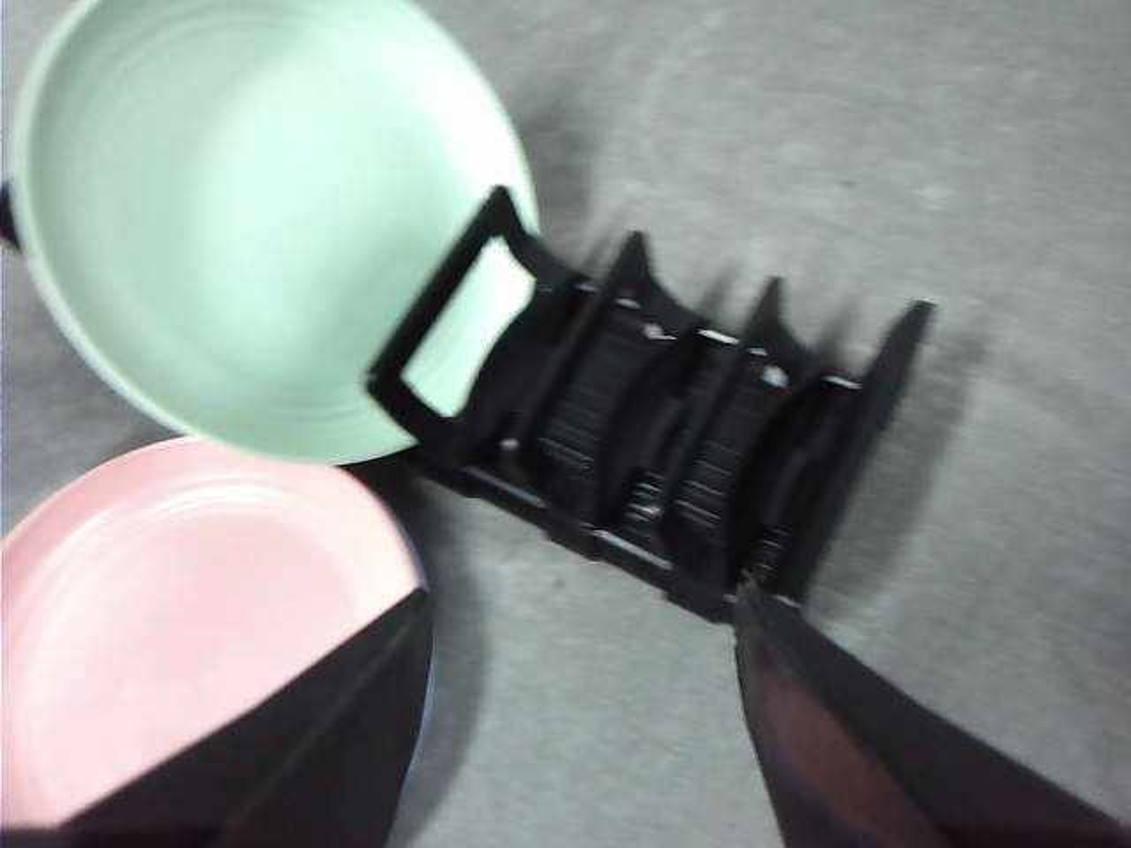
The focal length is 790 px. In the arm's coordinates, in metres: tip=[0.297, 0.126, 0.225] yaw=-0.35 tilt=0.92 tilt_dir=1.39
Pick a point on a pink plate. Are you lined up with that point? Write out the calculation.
Pink plate: pixel (177, 617)
Going straight down, the gripper lands at: (693, 774)
Error right in the image ≈ -0.217 m
Error up in the image ≈ 0.064 m
Image right, in the arm's axes = (cos(yaw), sin(yaw)) = (cos(-0.35), sin(-0.35)) = (0.939, -0.343)
Image up, in the arm's axes = (-sin(yaw), cos(yaw)) = (0.343, 0.939)
Move = error right × image right + error up × image up = -0.217 × (0.939, -0.343) + 0.064 × (0.343, 0.939) = (-0.182, 0.135) m
New position = tip + move = (0.297, 0.126) + (-0.182, 0.135) = (0.115, 0.261) m
Length of the move = √((-0.182)² + 0.135²) = 0.227 m
Lined up (within 0.02 m)? 0.227 ≥ 0.02, so no
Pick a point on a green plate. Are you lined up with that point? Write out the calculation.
Green plate: pixel (230, 212)
Going straight down, the gripper lands at: (693, 774)
Error right in the image ≈ -0.160 m
Error up in the image ≈ 0.194 m
Image right, in the arm's axes = (cos(yaw), sin(yaw)) = (cos(-0.35), sin(-0.35)) = (0.939, -0.343)
Image up, in the arm's axes = (-sin(yaw), cos(yaw)) = (0.343, 0.939)
Move = error right × image right + error up × image up = -0.160 × (0.939, -0.343) + 0.194 × (0.343, 0.939) = (-0.084, 0.237) m
New position = tip + move = (0.297, 0.126) + (-0.084, 0.237) = (0.213, 0.363) m
Length of the move = √((-0.084)² + 0.237²) = 0.251 m
Lined up (within 0.02 m)? 0.251 ≥ 0.02, so no
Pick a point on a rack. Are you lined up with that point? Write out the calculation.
Rack: pixel (691, 442)
Going straight down, the gripper lands at: (693, 774)
Error right in the image ≈ 0.013 m
Error up in the image ≈ 0.091 m
Image right, in the arm's axes = (cos(yaw), sin(yaw)) = (cos(-0.35), sin(-0.35)) = (0.939, -0.343)
Image up, in the arm's axes = (-sin(yaw), cos(yaw)) = (0.343, 0.939)
Move = error right × image right + error up × image up = 0.013 × (0.939, -0.343) + 0.091 × (0.343, 0.939) = (0.043, 0.081) m
New position = tip + move = (0.297, 0.126) + (0.043, 0.081) = (0.340, 0.207) m
Length of the move = √(0.043² + 0.081²) = 0.092 m
Lined up (within 0.02 m)? 0.092 ≥ 0.02, so no
